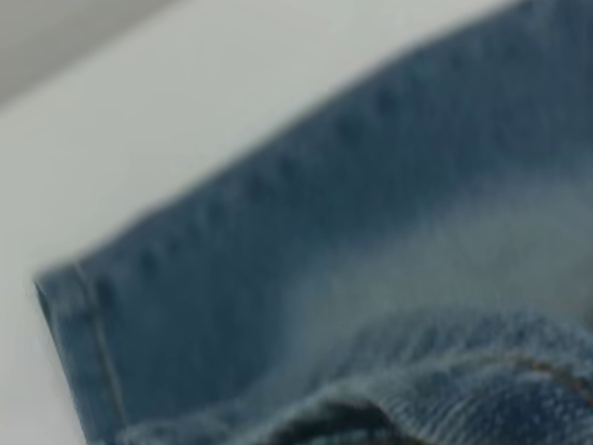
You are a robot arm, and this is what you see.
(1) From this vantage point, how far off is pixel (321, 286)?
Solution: The camera sees pixel (321, 286) at a depth of 39.7 centimetres.
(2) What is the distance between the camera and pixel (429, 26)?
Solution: The camera is separated from pixel (429, 26) by 44.7 centimetres.
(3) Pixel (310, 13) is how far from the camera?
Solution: In camera coordinates, pixel (310, 13) has a depth of 45.6 centimetres.
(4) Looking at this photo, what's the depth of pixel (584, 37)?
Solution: Pixel (584, 37) appears at a camera distance of 42.8 centimetres.
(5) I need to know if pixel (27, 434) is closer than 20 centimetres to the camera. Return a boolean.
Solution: False
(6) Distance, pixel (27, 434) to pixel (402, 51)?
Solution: The Euclidean distance from pixel (27, 434) to pixel (402, 51) measures 23.0 centimetres.
